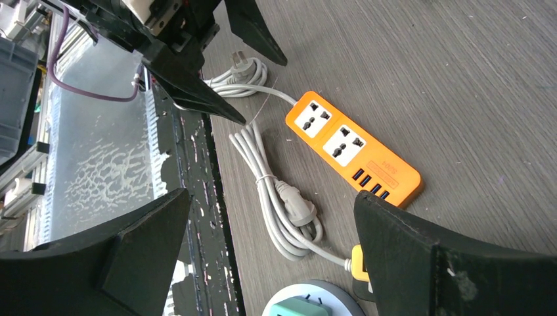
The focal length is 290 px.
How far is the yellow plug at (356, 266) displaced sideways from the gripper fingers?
Approximately 6.4 cm right.
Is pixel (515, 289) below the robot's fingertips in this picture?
Yes.
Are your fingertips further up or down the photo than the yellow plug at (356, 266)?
In the photo, the fingertips appear further up.
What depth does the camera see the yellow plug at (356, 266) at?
I'd estimate 21.1 cm.
